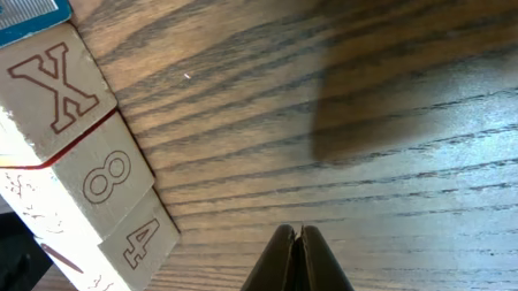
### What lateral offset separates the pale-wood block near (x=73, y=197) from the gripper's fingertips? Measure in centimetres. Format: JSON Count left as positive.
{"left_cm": 6.3}

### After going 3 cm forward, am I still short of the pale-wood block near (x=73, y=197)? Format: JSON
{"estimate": false}

